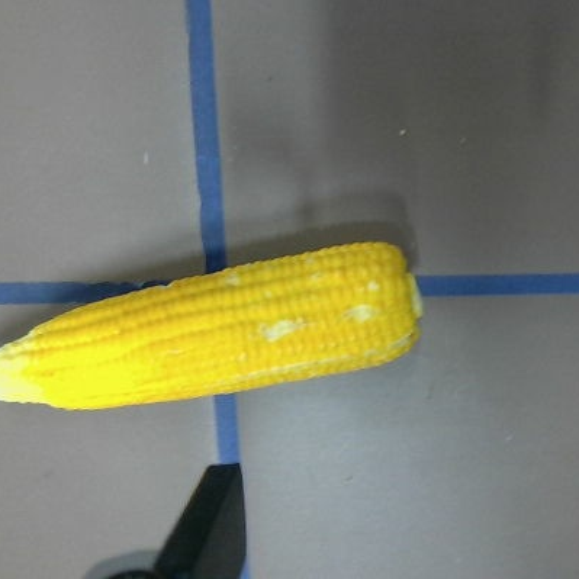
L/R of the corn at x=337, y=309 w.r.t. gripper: left
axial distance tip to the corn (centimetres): 9.8
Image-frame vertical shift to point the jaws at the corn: up
